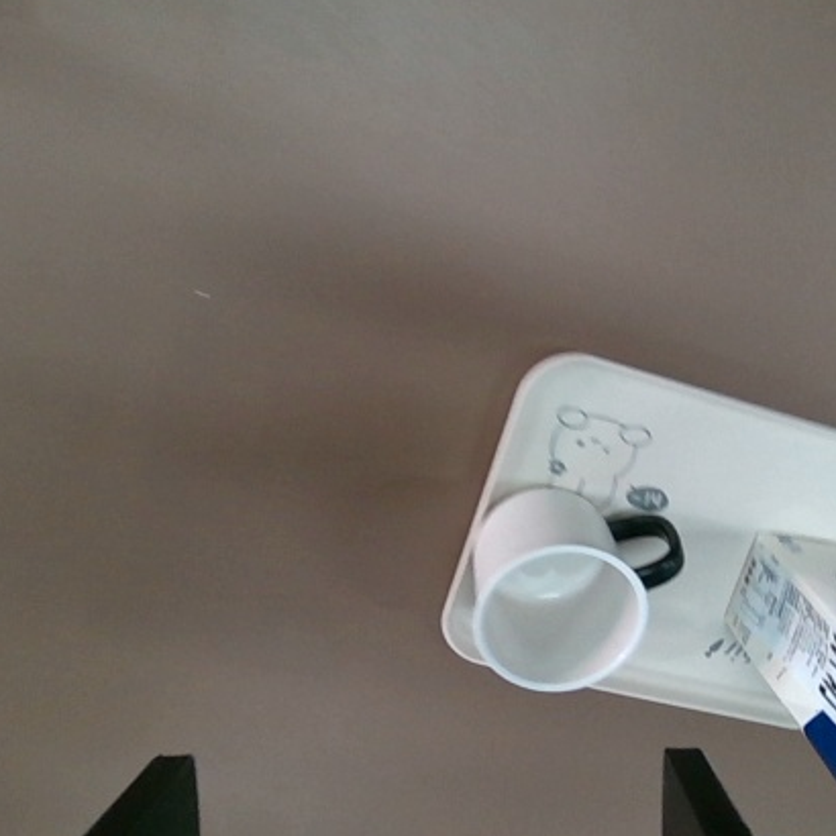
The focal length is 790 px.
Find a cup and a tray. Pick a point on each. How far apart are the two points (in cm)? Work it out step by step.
Cup: pixel (563, 606), depth: about 52.0 cm
Tray: pixel (639, 441), depth: about 48.2 cm
Difference across the image: about 11.5 cm
Depth difference = 52.0 - 48.2 = 3.8 cm
Straight-line distance = sqrt(difference across the image^2 + depth difference^2) = sqrt(11.5^2 + 3.8^2) = 12.1 cm
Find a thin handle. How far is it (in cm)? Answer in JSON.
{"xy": [645, 525], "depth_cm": 49.6}
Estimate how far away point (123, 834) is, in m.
0.120
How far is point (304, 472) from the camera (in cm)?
47.5
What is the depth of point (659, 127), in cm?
41.3
